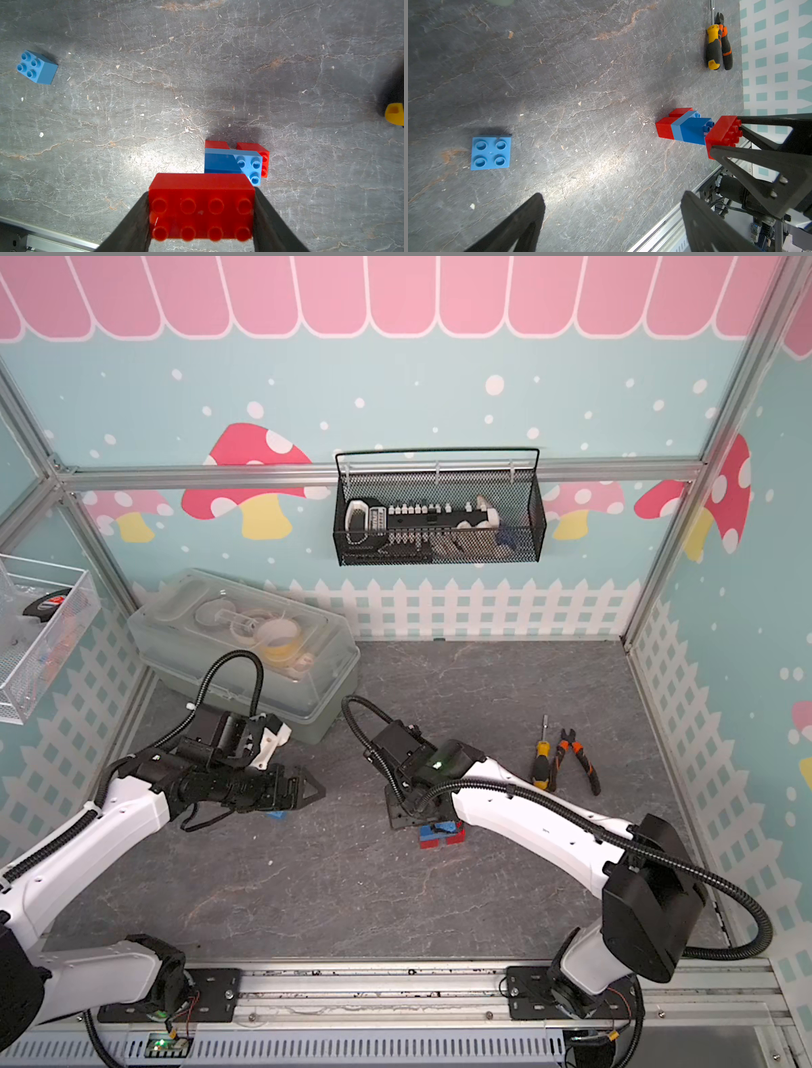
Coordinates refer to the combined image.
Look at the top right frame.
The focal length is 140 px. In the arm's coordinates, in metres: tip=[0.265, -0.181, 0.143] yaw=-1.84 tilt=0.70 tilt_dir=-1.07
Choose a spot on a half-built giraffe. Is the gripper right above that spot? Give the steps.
Half-built giraffe: at (690, 130)
Where the gripper would land: (564, 158)
Gap right in the image ≈ 0.197 m
Gap up in the image ≈ 0.036 m
Image right, in the arm's axes = (cos(yaw), sin(yaw)) = (cos(-1.84), sin(-1.84)) = (-0.266, -0.964)
Image up, in the arm's axes = (-sin(yaw), cos(yaw)) = (0.964, -0.266)
Move = gap right * image right + gap up * image up = 0.197 * (-0.266, -0.964) + 0.036 * (0.964, -0.266) = (-0.018, -0.199) m
Goal = tip + move = (0.265, -0.181) + (-0.018, -0.199) = (0.247, -0.380) m
Distance to move = sqrt((-0.018)^2 + (-0.199)^2) = 0.200 m
Lined up (within 0.02 m)? 0.200 >= 0.02, so no
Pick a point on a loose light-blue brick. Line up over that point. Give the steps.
Loose light-blue brick: at (491, 153)
Where the gripper would land: (564, 158)
Gap right in the image ≈ -0.081 m
Gap up in the image ≈ 0.020 m
Image right, in the arm's axes = (cos(yaw), sin(yaw)) = (cos(-1.84), sin(-1.84)) = (-0.266, -0.964)
Image up, in the arm's axes = (-sin(yaw), cos(yaw)) = (0.964, -0.266)
Move = gap right * image right + gap up * image up = -0.081 * (-0.266, -0.964) + 0.020 * (0.964, -0.266) = (0.041, 0.073) m
Goal = tip + move = (0.265, -0.181) + (0.041, 0.073) = (0.306, -0.108) m
Distance to move = sqrt(0.041^2 + 0.073^2) = 0.084 m
Lined up before moving (within 0.02 m)? 0.084 >= 0.02, so no
